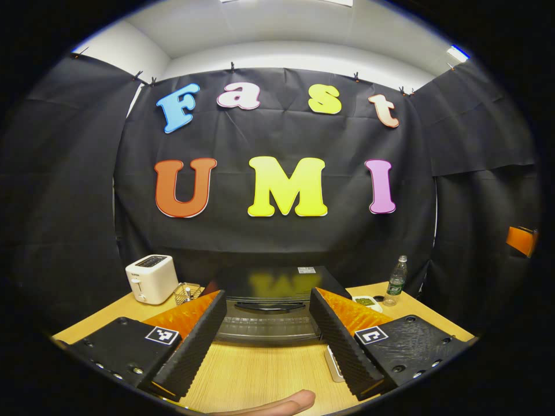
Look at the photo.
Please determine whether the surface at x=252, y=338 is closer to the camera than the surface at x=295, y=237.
yes
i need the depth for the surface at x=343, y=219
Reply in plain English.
The surface at x=343, y=219 sits 78.2 cm from the camera.
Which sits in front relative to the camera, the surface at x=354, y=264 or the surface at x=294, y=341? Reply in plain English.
Of the surface at x=354, y=264 and the surface at x=294, y=341, the one in front from the camera's view is the surface at x=294, y=341.
